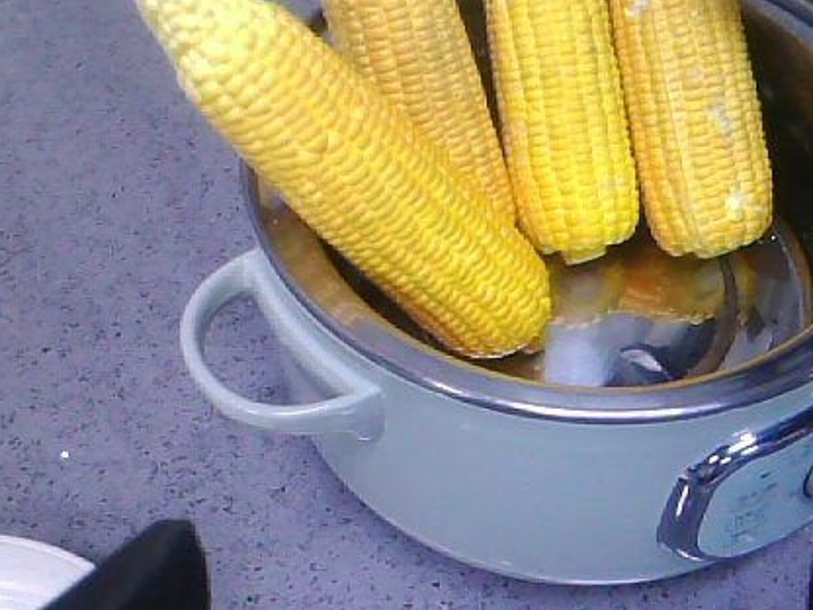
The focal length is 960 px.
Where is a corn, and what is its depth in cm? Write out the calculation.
Position in the image: (305, 120)
Edges: (279, 191), (375, 91)
Apparent size = √((375 − 279)² + (191 − 91)²) = 139 px
Real size ≈ 4.3 cm
Distance = focal length × real size ÷ apparent size = 960 × 4.3 ÷ 139 = 29.7 cm
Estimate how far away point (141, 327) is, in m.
0.450
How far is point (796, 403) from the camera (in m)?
0.278
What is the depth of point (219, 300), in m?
0.308
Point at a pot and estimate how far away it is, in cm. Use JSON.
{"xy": [526, 478], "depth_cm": 28.7}
